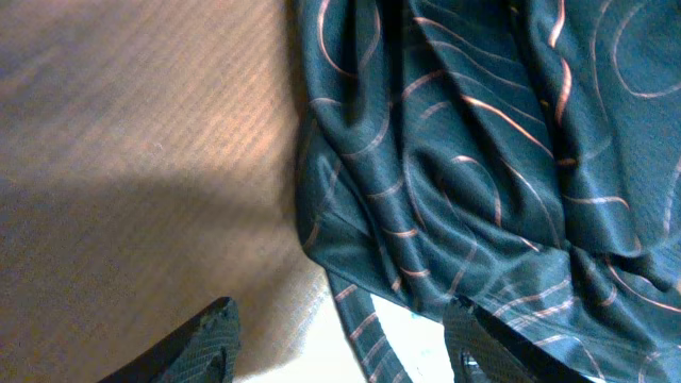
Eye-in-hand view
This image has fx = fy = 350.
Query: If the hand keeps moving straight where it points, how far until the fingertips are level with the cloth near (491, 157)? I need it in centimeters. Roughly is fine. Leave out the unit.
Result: 5
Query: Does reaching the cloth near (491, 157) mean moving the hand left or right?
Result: right
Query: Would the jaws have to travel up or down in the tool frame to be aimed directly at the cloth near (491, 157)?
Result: up
